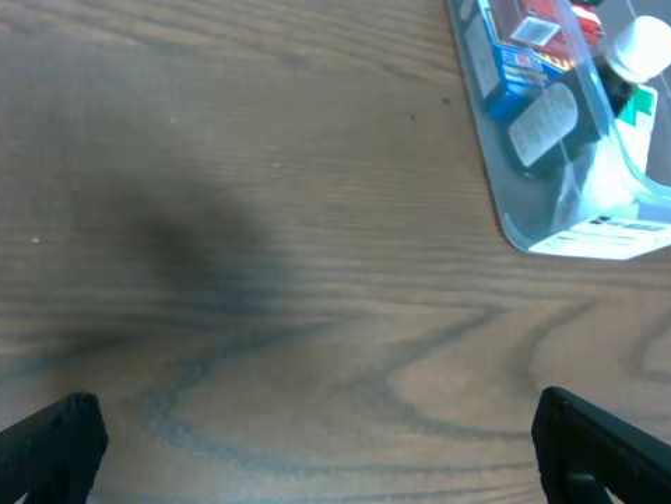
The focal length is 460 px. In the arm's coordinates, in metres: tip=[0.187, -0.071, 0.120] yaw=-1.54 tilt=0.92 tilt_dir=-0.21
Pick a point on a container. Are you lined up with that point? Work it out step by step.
Container: pixel (654, 189)
Going straight down, the gripper lands at: (215, 437)
Error right in the image ≈ 0.185 m
Error up in the image ≈ 0.110 m
Image right, in the arm's axes = (cos(yaw), sin(yaw)) = (cos(-1.54), sin(-1.54)) = (0.031, -1.000)
Image up, in the arm's axes = (-sin(yaw), cos(yaw)) = (1.000, 0.031)
Move = error right * image right + error up * image up = 0.185 * (0.031, -1.000) + 0.110 * (1.000, 0.031) = (0.116, -0.182) m
New position = tip + move = (0.187, -0.071) + (0.116, -0.182) = (0.303, -0.253) m
Length of the move = sqrt(0.116^2 + (-0.182)^2) = 0.216 m
Lined up (within 0.02 m)? 0.216 >= 0.02, so no
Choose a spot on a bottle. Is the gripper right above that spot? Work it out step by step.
Bottle: pixel (551, 133)
Going straight down, the gripper lands at: (215, 437)
Error right in the image ≈ 0.185 m
Error up in the image ≈ 0.179 m
Image right, in the arm's axes = (cos(yaw), sin(yaw)) = (cos(-1.54), sin(-1.54)) = (0.031, -1.000)
Image up, in the arm's axes = (-sin(yaw), cos(yaw)) = (1.000, 0.031)
Move = error right * image right + error up * image up = 0.185 * (0.031, -1.000) + 0.179 * (1.000, 0.031) = (0.185, -0.179) m
New position = tip + move = (0.187, -0.071) + (0.185, -0.179) = (0.372, -0.250) m
Length of the move = sqrt(0.185^2 + (-0.179)^2) = 0.257 m
Lined up (within 0.02 m)? 0.257 >= 0.02, so no
